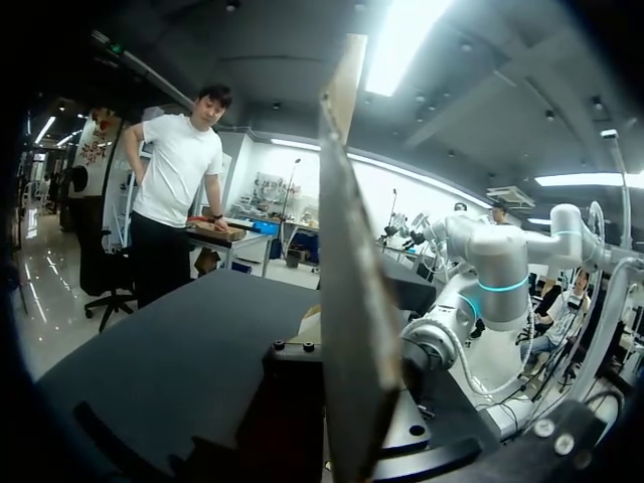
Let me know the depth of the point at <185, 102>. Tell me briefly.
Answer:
The depth of the point at <185, 102> is 2228 mm.
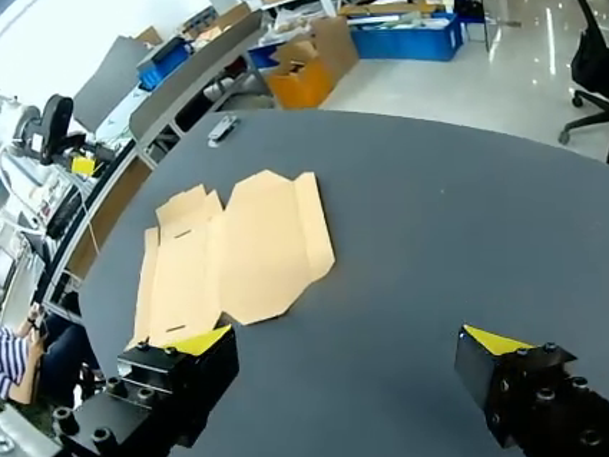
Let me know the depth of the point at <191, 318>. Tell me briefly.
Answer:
The depth of the point at <191, 318> is 436 mm.
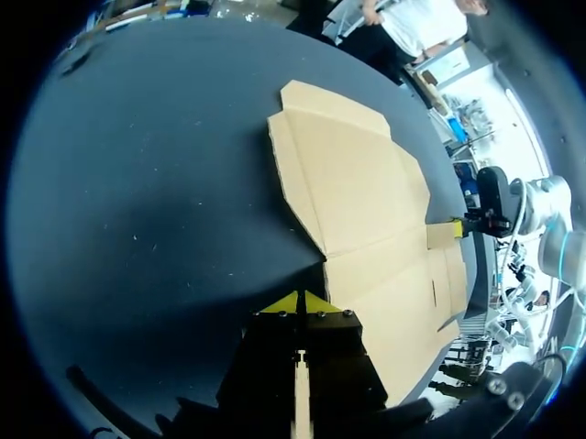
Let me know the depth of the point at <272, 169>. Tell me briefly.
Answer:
The depth of the point at <272, 169> is 141 mm.
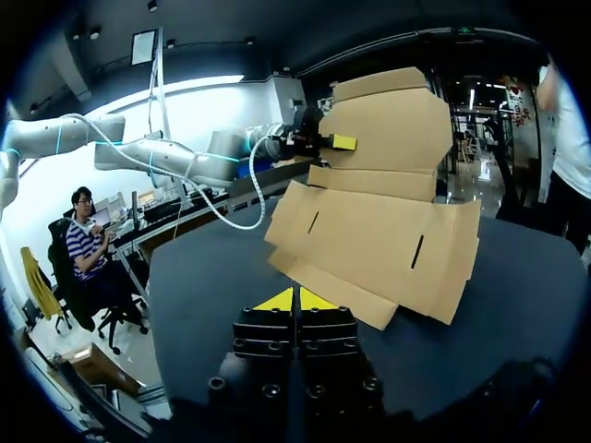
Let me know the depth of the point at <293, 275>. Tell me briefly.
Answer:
The depth of the point at <293, 275> is 322 mm.
